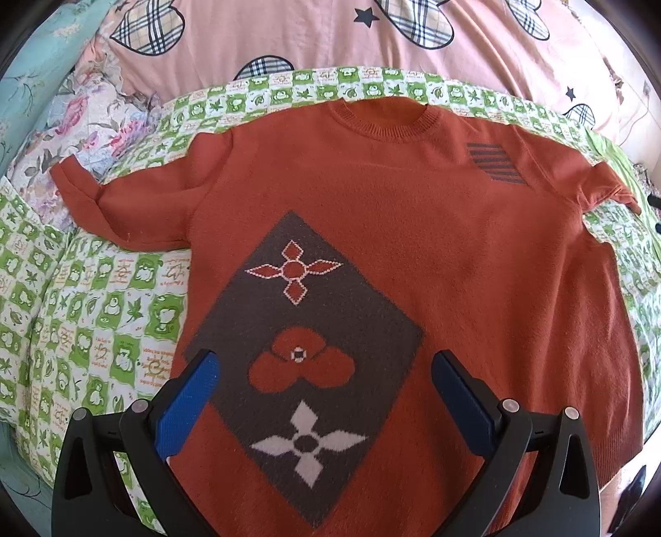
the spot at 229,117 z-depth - 35 cm
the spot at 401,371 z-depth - 16 cm
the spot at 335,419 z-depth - 14 cm
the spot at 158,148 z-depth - 32 cm
